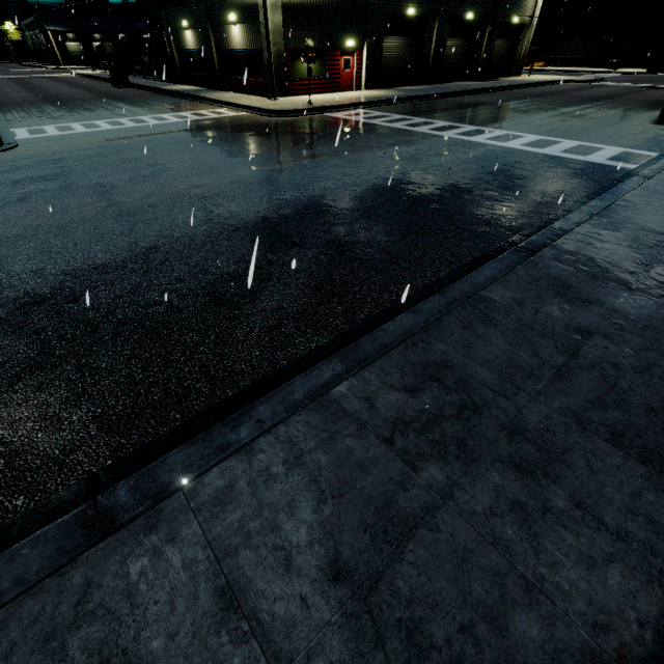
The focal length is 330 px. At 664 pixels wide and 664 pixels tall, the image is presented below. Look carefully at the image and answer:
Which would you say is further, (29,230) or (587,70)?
(587,70)

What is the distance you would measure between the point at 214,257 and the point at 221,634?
4.99m

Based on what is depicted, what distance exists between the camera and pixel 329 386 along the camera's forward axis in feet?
10.1

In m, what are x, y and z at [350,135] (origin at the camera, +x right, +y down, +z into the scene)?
(0.74, -8.04, 13.58)

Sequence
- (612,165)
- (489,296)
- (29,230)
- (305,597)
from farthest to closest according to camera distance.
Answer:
(612,165), (29,230), (489,296), (305,597)

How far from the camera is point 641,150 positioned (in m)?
11.4

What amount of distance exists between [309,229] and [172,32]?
116 ft

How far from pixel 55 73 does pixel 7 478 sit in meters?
75.7

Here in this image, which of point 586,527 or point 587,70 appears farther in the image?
point 587,70

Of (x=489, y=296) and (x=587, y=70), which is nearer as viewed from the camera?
(x=489, y=296)

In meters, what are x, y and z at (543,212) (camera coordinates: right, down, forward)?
(4.54, -2.58, 7.14)

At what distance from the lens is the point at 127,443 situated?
9.75ft

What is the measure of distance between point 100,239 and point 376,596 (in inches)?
278

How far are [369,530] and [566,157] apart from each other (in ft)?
43.5

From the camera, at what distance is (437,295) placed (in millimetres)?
4234

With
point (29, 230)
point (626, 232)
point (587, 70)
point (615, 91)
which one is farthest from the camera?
point (587, 70)

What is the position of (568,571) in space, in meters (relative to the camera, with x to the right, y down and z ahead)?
(1.43, 1.45, 2.01)

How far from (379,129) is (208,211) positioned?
10805 millimetres

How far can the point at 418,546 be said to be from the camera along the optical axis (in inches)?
83.4

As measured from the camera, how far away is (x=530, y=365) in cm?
332

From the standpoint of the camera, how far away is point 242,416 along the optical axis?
9.32 ft

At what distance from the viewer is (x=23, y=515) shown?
96.4 inches

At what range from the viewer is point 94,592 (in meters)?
1.94
